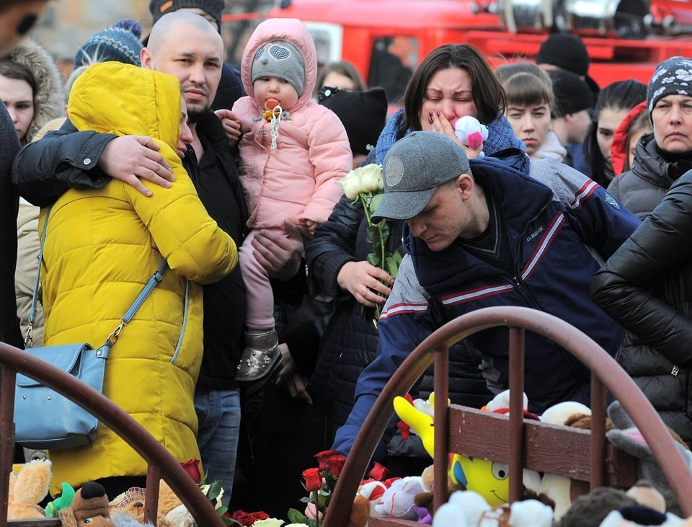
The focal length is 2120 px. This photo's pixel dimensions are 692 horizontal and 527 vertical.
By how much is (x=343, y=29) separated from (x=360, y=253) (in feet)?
44.0

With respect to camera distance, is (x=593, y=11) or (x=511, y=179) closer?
(x=511, y=179)

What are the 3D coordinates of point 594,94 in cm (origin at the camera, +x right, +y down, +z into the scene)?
(159, -109, 1362)

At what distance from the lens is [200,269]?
6.71 metres

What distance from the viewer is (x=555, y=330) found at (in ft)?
13.2

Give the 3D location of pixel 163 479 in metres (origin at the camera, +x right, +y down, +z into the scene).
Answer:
(-0.49, 0.58, 5.71)

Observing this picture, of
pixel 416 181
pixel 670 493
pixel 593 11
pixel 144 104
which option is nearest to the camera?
pixel 670 493

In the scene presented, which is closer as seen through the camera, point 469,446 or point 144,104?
point 469,446

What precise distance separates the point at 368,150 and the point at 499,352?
11.5ft

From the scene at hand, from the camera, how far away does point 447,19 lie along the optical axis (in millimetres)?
19875

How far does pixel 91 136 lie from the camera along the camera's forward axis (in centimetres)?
679

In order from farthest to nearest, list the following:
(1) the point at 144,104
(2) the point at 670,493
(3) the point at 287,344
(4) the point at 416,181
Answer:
(3) the point at 287,344 > (1) the point at 144,104 > (4) the point at 416,181 > (2) the point at 670,493

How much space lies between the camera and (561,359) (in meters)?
5.93

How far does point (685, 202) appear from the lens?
19.9ft

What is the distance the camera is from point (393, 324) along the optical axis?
633 centimetres

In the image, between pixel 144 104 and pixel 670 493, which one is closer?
pixel 670 493

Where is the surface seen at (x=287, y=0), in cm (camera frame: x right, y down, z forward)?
(-60, -272, 2192)

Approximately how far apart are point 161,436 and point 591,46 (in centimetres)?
1248

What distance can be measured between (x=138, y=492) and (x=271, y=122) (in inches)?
104

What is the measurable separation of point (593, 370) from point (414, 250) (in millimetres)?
2449

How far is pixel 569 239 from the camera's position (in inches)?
243

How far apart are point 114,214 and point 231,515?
1.29 metres

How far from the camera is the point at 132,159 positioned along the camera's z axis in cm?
664
